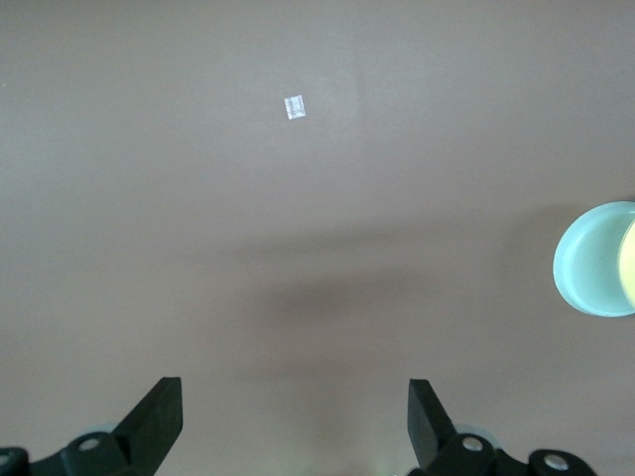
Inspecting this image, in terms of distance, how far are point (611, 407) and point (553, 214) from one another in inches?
13.66

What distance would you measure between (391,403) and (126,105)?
621 millimetres

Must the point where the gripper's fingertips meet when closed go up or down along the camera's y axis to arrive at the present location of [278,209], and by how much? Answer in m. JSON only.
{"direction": "up", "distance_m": 0.111}

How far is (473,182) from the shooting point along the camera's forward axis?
0.558 m

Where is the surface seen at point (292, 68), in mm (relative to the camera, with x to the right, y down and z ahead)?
(-39, -240, 529)

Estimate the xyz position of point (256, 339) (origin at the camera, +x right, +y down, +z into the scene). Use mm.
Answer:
(-105, 159, 628)

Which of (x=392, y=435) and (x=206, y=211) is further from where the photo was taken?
(x=392, y=435)

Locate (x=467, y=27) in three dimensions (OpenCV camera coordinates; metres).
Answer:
(0.197, -0.288, 0.510)

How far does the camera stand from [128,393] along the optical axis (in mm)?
659

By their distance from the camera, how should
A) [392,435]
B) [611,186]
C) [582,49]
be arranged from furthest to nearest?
[392,435] > [611,186] > [582,49]

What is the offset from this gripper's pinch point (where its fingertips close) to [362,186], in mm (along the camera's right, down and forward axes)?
(72, -143, 401)

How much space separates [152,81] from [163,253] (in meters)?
0.252

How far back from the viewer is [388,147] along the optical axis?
1.804ft

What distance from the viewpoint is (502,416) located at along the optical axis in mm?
640

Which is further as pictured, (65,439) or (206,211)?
(65,439)

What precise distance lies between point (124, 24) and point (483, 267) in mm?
622

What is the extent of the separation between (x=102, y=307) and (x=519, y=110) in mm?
704

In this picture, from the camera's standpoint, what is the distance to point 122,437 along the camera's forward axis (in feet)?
0.370

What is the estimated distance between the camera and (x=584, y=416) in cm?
63.4

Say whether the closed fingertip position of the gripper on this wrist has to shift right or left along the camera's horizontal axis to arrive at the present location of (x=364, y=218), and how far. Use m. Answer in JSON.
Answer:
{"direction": "right", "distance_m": 0.076}

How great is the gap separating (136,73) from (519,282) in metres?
0.643

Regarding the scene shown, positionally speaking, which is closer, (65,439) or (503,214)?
(503,214)

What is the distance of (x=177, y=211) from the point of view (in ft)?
1.913

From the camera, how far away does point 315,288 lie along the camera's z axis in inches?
23.79

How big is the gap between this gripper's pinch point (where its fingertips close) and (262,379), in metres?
0.514

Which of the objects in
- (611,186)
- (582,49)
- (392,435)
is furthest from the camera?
(392,435)

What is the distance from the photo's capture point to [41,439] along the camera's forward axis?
68.6cm
